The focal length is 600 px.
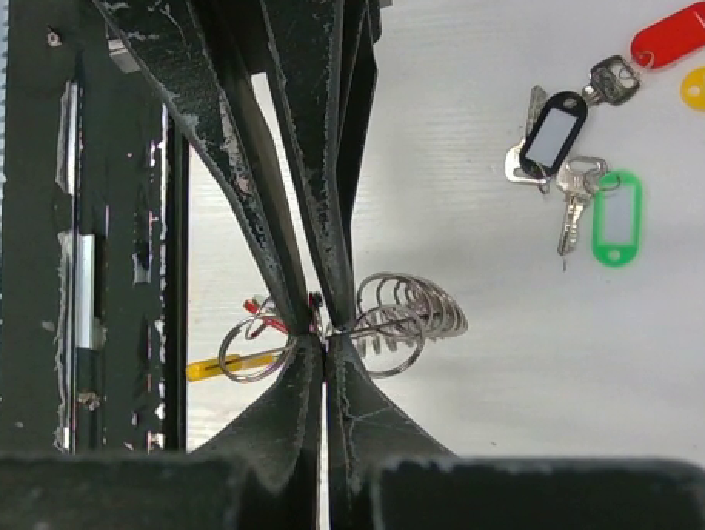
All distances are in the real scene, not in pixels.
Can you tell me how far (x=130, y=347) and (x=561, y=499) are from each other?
35.1 centimetres

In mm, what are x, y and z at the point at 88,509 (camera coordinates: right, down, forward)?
(-14, 13, 32)

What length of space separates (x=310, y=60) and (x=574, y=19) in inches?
10.20

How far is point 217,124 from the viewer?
0.118 meters

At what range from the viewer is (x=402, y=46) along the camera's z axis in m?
0.339

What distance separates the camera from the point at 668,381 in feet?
0.972

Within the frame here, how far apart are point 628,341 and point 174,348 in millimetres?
246

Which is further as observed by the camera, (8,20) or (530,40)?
(8,20)

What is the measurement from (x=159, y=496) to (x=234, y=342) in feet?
1.037

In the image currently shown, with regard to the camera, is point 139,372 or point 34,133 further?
point 34,133

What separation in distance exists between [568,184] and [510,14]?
9.8cm

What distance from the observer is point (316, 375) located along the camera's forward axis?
4.47 inches

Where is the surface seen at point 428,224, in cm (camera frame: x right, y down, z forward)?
(4.1, -2.2, 32.7)

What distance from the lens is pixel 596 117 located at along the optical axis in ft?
1.034

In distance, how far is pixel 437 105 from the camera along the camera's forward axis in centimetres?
33.2

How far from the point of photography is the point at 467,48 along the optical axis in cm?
33.2

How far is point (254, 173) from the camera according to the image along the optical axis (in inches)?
4.93

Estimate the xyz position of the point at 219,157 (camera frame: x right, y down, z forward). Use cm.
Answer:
(-2.7, -2.2, 12.1)

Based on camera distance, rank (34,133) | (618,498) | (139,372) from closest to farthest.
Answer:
(618,498)
(139,372)
(34,133)

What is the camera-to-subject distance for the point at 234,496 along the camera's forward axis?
33 mm

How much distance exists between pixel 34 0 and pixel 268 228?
0.358 metres

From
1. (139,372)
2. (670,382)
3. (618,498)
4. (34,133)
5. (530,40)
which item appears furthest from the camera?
(34,133)

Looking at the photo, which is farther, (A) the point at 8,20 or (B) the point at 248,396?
(A) the point at 8,20
